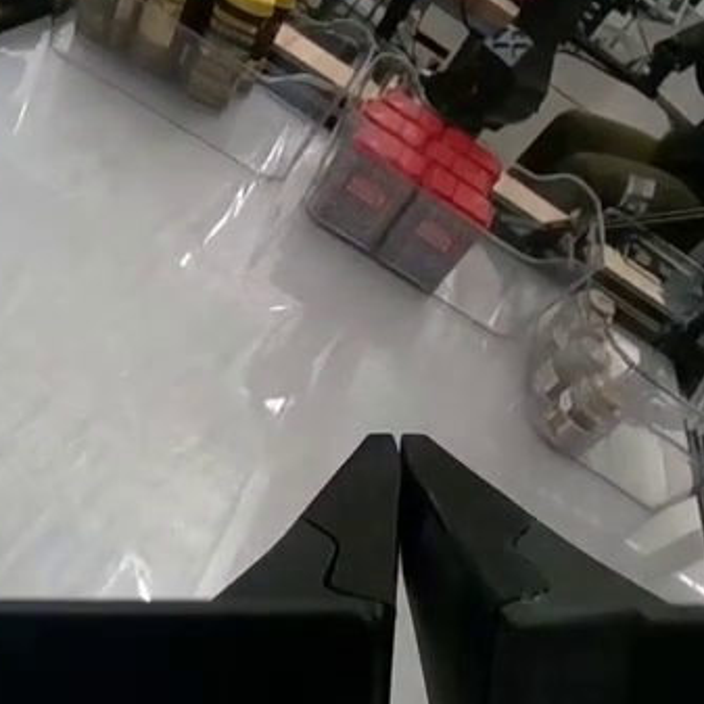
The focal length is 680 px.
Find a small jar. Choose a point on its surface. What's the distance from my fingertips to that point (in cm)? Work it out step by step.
Where the fingertips would meet: at (403, 468), depth ~ 11.0 cm
Small jar: at (176, 13), depth ~ 55.3 cm
Ahead = object depth - fingertip depth = 55.3 - 11.0 = 44.3 cm
Right of the fingertips ~ -14.5 cm
Down from the fingertips ~ -29.6 cm
Straight-line distance = sqrt(ahead**2 + right**2 + down**2) = sqrt(44.3**2 + (-14.5)**2 + (-29.6)**2) = 55.2 cm
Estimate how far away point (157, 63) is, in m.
0.582
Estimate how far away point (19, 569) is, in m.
0.300
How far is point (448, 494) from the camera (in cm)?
8.1
